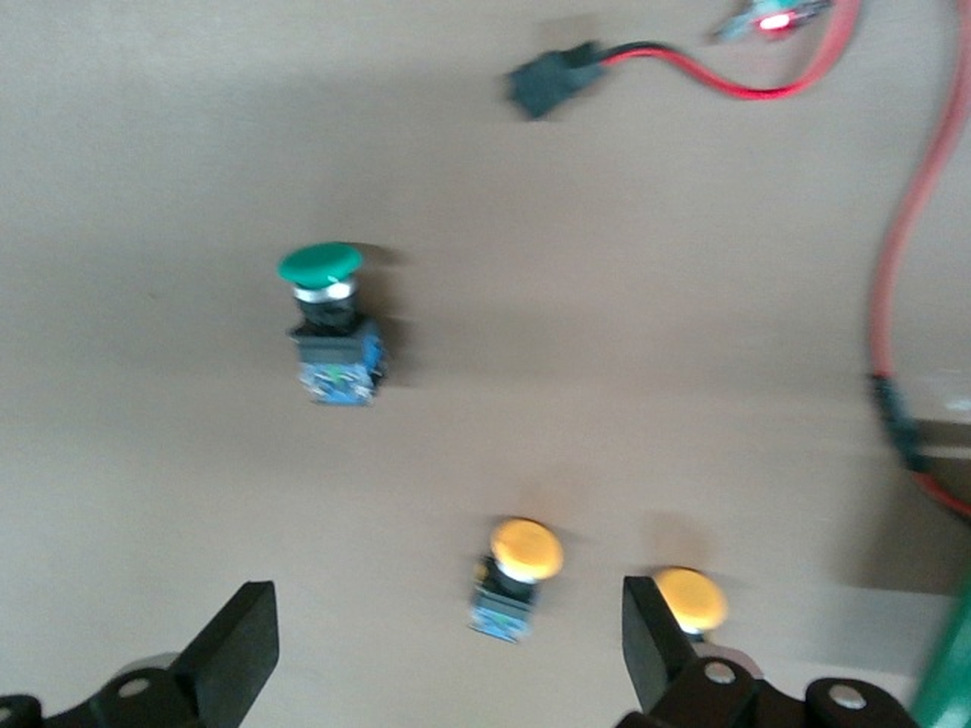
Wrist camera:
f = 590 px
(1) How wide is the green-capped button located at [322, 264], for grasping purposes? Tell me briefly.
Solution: My estimate is 3.7 centimetres.
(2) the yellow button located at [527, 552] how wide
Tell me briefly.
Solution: I'd say 4.1 centimetres.
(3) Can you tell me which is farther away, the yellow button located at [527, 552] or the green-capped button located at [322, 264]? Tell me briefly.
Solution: the yellow button
